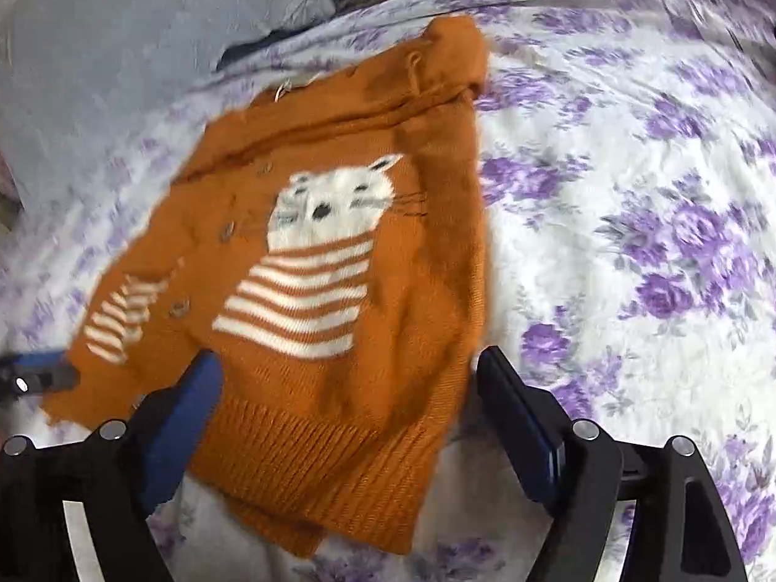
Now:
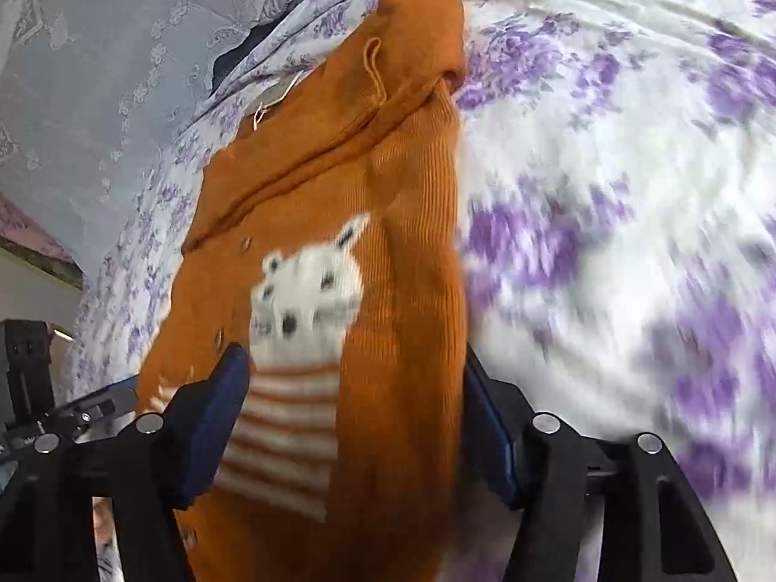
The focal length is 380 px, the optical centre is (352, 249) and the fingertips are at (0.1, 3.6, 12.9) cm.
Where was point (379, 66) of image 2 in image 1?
[417, 71]
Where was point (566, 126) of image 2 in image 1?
[552, 127]
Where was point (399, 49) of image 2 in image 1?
[437, 63]
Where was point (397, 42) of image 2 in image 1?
[436, 58]
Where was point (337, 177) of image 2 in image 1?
[365, 137]
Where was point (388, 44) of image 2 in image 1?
[428, 58]
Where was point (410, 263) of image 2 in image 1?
[439, 178]
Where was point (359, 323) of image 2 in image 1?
[392, 212]
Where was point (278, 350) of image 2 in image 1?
[304, 232]
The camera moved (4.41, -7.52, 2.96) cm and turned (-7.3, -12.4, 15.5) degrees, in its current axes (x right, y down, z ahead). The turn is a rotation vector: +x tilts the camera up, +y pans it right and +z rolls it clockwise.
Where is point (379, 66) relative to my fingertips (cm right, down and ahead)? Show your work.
Match in image 1: (417, 71)
Lens distortion: too large to triangulate
Depth ≈ 20.0 cm
Right of the camera ≈ 1.6 cm
Down from the camera ≈ -10.5 cm
Offset = (right, down, depth) - fingertips = (1.6, -10.5, 20.0) - (0.1, 3.6, 12.9) = (1.5, -14.1, 7.1) cm
If I closed now, would that point be between the fingertips? no
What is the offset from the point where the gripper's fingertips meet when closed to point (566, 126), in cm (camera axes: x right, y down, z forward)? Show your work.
Match in image 1: (552, 127)
Lens distortion: too large to triangulate
Depth ≈ 11.1 cm
Right of the camera ≈ 7.4 cm
Down from the camera ≈ -4.3 cm
Offset = (right, down, depth) - fingertips = (7.4, -4.3, 11.1) - (0.1, 3.6, 12.9) = (7.3, -7.9, -1.8) cm
If I closed now, would that point be between the fingertips? no
